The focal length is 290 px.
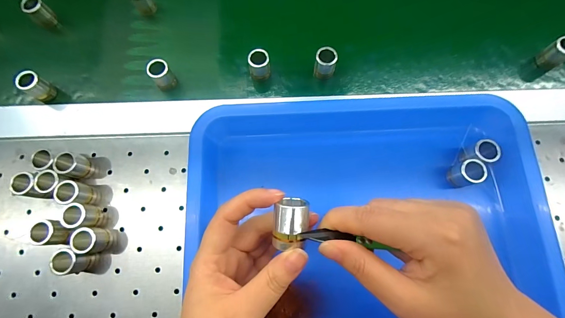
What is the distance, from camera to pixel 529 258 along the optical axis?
0.267m

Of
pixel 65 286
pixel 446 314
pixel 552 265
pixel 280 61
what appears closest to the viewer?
pixel 446 314

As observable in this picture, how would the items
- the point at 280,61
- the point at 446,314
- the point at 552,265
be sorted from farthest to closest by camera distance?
the point at 280,61 > the point at 552,265 > the point at 446,314

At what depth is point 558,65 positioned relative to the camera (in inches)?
13.30

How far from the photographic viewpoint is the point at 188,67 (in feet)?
1.148

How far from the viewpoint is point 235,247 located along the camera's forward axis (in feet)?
0.678

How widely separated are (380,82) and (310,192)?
14.9 cm

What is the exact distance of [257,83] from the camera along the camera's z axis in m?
0.343

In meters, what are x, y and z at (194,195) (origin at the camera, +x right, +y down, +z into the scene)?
(-0.082, 0.034, 0.274)

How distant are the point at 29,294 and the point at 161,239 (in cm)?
13.4

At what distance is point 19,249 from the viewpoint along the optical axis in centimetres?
29.0

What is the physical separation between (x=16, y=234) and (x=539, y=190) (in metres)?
0.502

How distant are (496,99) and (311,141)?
0.187 m

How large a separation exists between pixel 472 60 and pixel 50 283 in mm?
508

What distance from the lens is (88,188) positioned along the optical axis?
11.43 inches

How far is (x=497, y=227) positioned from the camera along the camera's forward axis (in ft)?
0.948

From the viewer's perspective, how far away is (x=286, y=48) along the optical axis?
1.196ft

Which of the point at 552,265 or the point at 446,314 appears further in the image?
the point at 552,265

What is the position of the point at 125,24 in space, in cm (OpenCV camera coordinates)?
(-19.6, -16.8, 36.5)

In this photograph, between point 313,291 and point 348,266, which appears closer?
point 348,266

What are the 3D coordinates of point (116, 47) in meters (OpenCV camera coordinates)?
(-0.201, -0.135, 0.355)

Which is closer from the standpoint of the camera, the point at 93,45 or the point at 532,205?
the point at 532,205

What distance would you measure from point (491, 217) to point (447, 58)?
0.608ft
